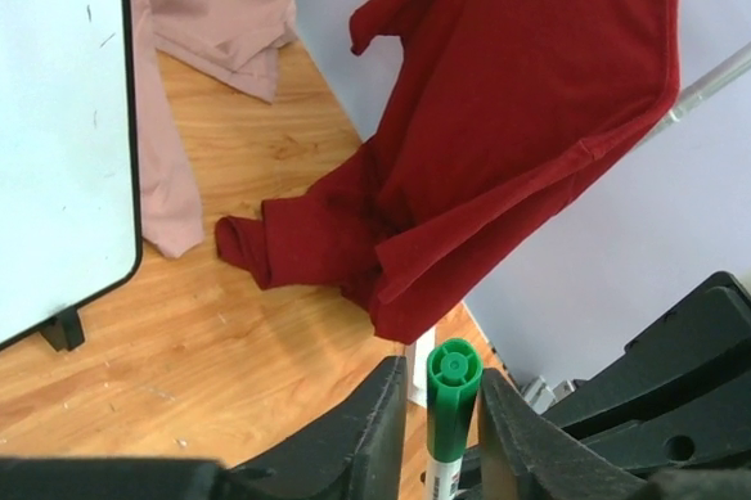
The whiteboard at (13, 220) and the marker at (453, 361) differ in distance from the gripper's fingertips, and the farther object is the whiteboard.
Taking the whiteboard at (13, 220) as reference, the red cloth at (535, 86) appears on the right side in the photo.
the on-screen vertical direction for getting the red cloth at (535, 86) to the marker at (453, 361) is down
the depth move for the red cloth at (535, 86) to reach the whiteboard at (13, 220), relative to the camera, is closer
